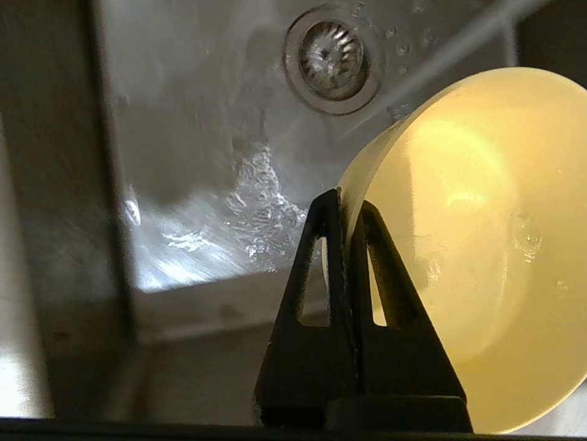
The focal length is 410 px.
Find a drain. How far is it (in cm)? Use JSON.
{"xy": [333, 59], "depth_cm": 45.2}
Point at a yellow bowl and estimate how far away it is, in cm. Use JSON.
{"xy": [495, 178], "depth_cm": 17.1}
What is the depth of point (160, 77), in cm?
40.1
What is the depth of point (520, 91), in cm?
13.1
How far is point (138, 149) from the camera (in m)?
0.395
